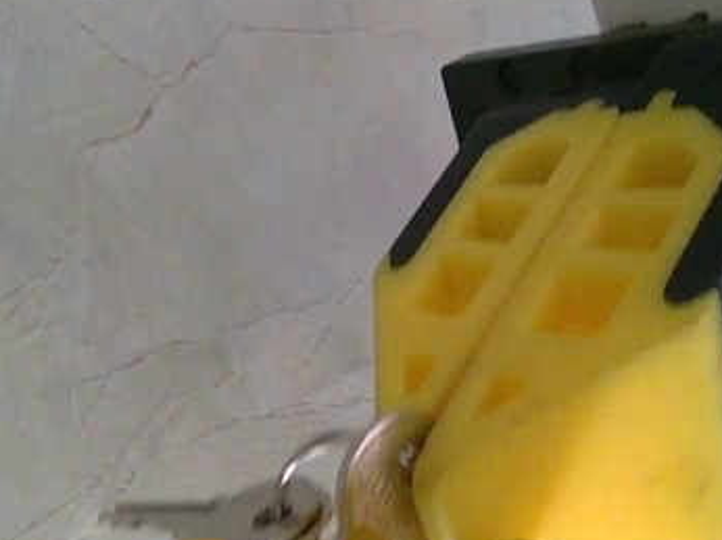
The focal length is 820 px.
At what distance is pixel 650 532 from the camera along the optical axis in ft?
0.30

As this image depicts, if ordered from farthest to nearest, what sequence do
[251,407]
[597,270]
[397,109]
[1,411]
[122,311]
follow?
[397,109] → [251,407] → [122,311] → [1,411] → [597,270]

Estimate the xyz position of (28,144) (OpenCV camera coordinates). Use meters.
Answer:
(-0.071, -0.027, 0.175)

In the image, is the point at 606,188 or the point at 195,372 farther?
the point at 195,372

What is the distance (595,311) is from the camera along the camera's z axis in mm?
96

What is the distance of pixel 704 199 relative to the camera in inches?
3.74

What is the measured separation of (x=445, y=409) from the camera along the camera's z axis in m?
0.09

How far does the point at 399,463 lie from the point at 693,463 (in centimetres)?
3.2

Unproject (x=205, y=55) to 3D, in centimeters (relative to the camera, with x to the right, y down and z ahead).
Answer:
(-4.2, -5.8, 22.1)

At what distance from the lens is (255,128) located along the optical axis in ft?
0.77

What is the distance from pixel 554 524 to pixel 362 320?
0.17 metres

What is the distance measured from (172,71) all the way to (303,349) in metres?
0.08

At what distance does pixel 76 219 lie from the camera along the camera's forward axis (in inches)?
7.15

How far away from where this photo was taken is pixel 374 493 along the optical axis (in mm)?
89

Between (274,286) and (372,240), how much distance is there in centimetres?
5.1

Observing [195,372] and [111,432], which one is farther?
[195,372]

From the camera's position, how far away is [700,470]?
0.291 feet

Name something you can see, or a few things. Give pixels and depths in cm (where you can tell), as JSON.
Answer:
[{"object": "key ring", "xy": [286, 491]}, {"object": "pale counter", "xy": [11, 188], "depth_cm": 17.1}, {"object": "silver key", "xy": [188, 516]}]
